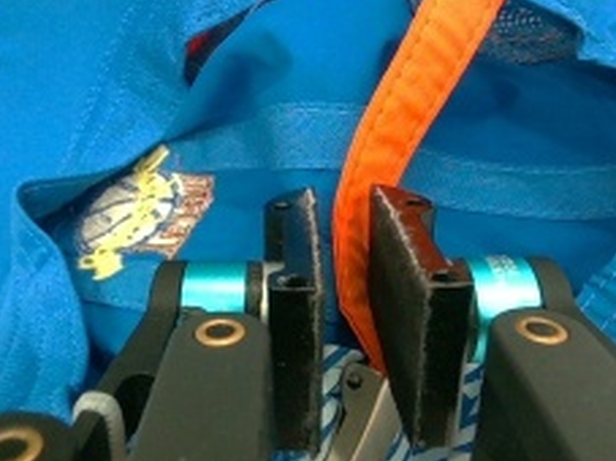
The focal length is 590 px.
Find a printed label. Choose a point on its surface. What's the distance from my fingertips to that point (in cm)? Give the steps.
Where the fingertips would meet: pixel (328, 250), depth: about 11.2 cm
Printed label: pixel (131, 218), depth: about 17.7 cm
Forward = object depth - fingertip depth = 17.7 - 11.2 = 6.5 cm
Right of the fingertips: about -5.4 cm
Down from the fingertips: about -0.6 cm
Distance = sqrt(forward^2 + right^2 + down^2) = sqrt(6.5^2 + (-5.4)^2 + (-0.6)^2) = 8.5 cm
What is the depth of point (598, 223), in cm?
10.4
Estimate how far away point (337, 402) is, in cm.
9.8
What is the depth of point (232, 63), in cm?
15.3
